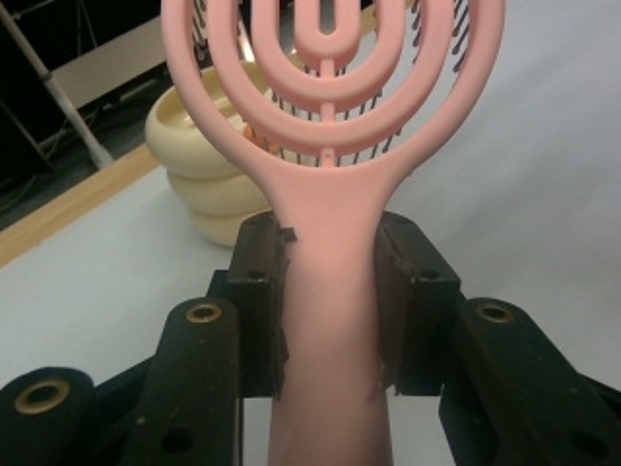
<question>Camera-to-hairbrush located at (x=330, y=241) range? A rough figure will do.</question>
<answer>roughly 3 inches</answer>
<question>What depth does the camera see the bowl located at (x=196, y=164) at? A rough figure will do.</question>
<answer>roughly 10 inches</answer>
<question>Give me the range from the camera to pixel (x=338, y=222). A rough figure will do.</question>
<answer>roughly 3 inches</answer>
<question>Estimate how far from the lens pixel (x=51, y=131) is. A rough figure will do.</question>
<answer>roughly 60 inches</answer>
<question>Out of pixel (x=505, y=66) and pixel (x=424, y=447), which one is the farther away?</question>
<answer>pixel (x=505, y=66)</answer>
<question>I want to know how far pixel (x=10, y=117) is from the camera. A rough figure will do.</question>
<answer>roughly 52 inches</answer>
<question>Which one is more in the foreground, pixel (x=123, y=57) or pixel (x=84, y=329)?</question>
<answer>pixel (x=84, y=329)</answer>
